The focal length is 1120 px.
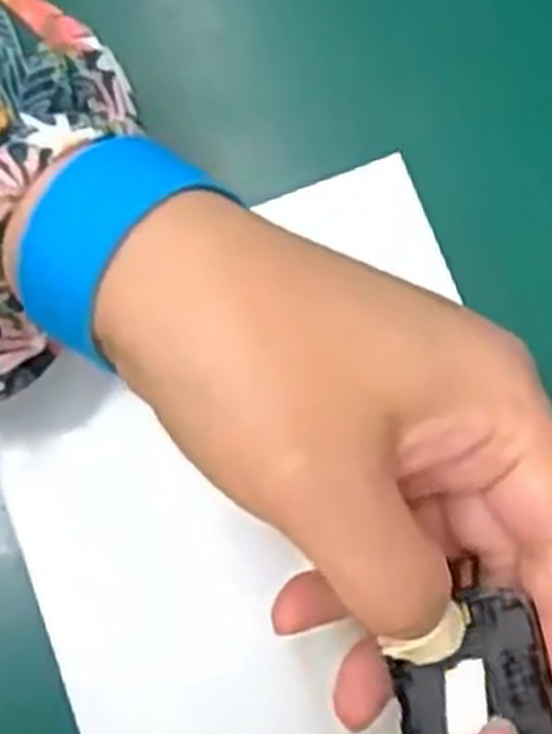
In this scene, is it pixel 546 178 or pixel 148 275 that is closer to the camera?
pixel 148 275

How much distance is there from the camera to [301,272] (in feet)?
0.726

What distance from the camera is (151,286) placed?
0.704 feet

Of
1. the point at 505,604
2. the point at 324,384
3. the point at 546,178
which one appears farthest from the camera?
the point at 546,178

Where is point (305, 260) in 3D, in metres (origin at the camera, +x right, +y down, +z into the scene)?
(0.006, -0.021, 0.224)

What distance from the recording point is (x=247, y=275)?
0.717 ft

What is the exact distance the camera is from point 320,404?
211mm

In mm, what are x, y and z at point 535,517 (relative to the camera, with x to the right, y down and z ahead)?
(54, 31, 229)

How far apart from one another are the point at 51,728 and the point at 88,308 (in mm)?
152

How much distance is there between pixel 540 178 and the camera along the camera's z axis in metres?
0.558

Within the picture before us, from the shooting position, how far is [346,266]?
226mm

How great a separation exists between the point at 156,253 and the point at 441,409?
6.2cm

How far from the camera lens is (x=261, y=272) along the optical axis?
0.219m

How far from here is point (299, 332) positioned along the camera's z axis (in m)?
0.216

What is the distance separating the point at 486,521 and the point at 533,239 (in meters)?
0.353

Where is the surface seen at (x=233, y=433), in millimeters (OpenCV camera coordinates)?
(-8, 12, 210)

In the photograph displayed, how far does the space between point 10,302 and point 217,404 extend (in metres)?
0.063

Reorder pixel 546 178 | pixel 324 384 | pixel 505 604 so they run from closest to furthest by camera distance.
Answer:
1. pixel 324 384
2. pixel 505 604
3. pixel 546 178

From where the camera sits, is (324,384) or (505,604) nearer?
(324,384)

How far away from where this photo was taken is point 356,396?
0.212 metres

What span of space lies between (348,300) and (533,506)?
58mm
